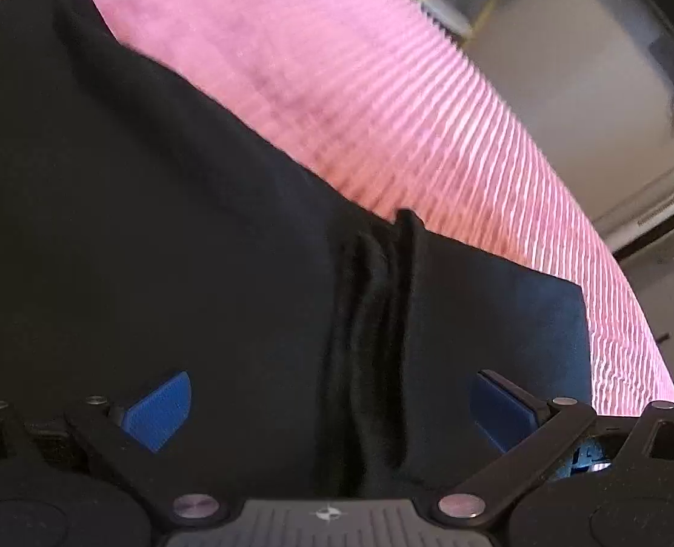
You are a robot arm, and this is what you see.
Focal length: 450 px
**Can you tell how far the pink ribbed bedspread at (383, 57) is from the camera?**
approx. 0.451 m

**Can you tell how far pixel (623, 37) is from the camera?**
approx. 1.349 m

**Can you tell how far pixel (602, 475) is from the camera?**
approx. 0.062 m

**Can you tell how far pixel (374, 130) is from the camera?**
approx. 0.370 m

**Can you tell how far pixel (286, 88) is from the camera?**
approx. 0.325 m

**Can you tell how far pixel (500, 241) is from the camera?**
approx. 0.415 m

